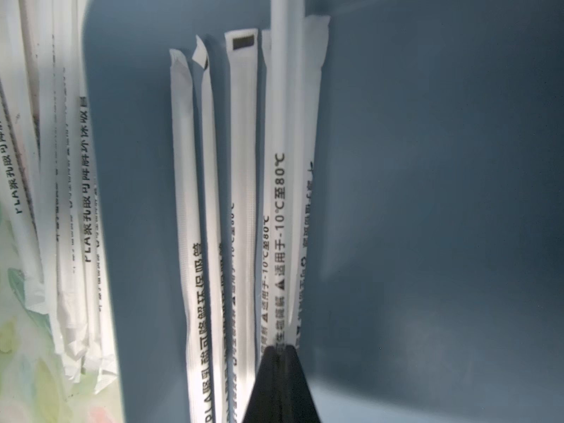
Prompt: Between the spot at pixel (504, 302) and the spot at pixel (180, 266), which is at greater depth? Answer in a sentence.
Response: Given the spot at pixel (504, 302) and the spot at pixel (180, 266), the farther one from the lens is the spot at pixel (180, 266).

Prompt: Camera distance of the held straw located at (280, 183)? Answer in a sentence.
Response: From where the picture was taken, the held straw located at (280, 183) is about 9.7 centimetres away.

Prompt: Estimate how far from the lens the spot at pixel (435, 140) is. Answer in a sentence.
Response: The range from the camera to the spot at pixel (435, 140) is 9.2 centimetres.

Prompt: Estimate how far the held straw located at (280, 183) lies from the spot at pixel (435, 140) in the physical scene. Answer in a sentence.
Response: In the real scene, the spot at pixel (435, 140) and the held straw located at (280, 183) are separated by 6.0 centimetres, point to point.

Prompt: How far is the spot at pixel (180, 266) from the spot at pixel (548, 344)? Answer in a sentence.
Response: Taking depth into account, the spot at pixel (180, 266) and the spot at pixel (548, 344) are 15.1 centimetres apart.

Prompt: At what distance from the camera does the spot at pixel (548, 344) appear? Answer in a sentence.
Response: The depth of the spot at pixel (548, 344) is 8.8 centimetres.

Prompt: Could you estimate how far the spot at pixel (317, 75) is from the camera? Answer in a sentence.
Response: The range from the camera to the spot at pixel (317, 75) is 9.7 centimetres.

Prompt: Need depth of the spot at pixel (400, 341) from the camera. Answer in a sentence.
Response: From the lens, the spot at pixel (400, 341) is about 10.1 centimetres away.

